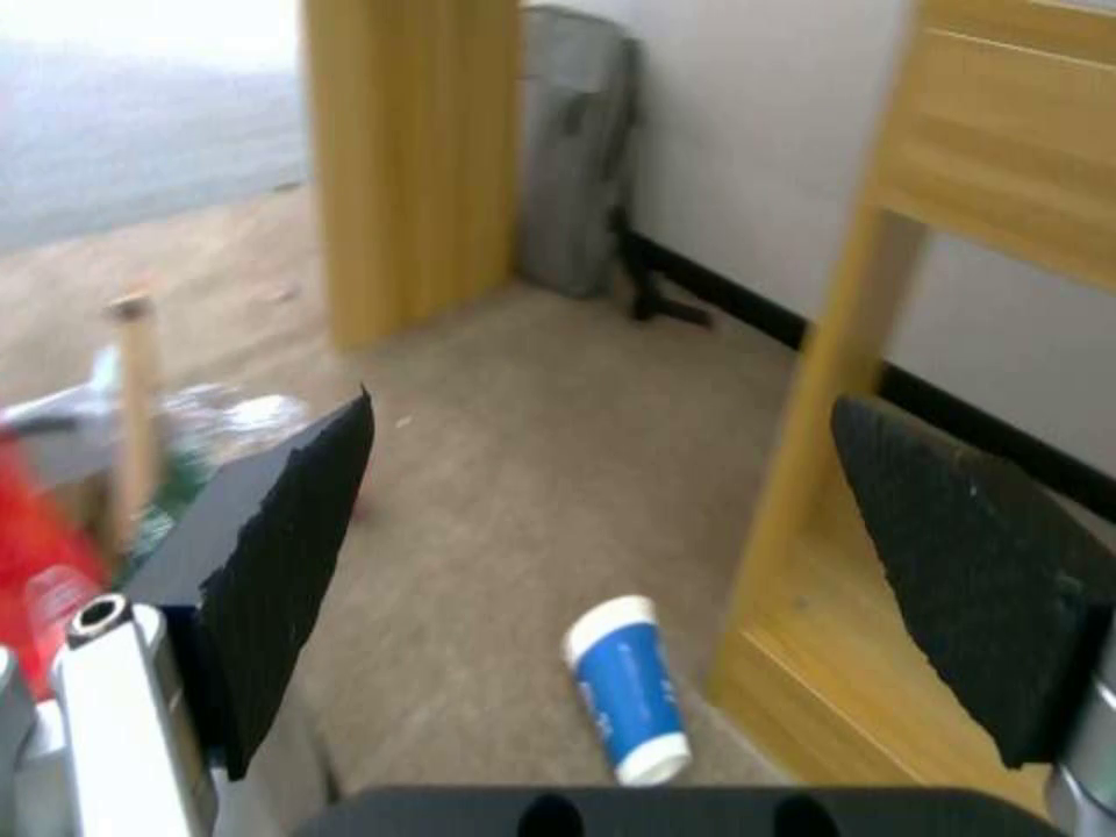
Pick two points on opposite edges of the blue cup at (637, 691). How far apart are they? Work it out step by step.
True size ≈ 8.1 cm
Endpoints: (585, 705), (671, 682)
Size in pixels = sqrt((671 - 585)^2 + (705 - 682)^2) = 89 px
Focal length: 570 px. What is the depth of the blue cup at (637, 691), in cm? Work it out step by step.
Distance from the camera = focal length * true size / size in pixels = 570 * 8.1 / 89 = 51.9 cm
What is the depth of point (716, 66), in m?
1.00
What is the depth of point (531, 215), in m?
1.07
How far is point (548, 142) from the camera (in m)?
1.05
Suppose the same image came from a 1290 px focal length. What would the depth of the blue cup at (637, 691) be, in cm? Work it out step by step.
Distance from the camera = focal length * true size / size in pixels = 1290 * 8.1 / 89 = 117.4 cm
